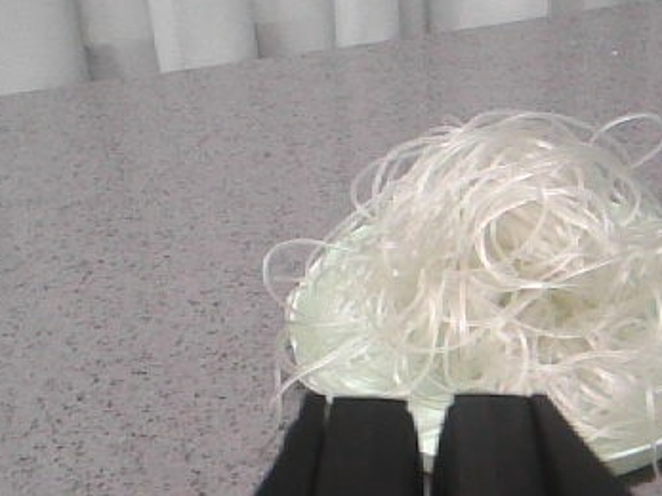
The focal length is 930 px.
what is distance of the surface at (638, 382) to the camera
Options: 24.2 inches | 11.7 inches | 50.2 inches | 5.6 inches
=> 11.7 inches
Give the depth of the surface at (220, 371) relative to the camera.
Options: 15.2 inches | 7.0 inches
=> 15.2 inches
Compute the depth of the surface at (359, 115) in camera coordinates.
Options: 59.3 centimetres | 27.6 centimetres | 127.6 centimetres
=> 59.3 centimetres
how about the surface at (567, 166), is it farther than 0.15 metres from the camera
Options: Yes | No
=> Yes
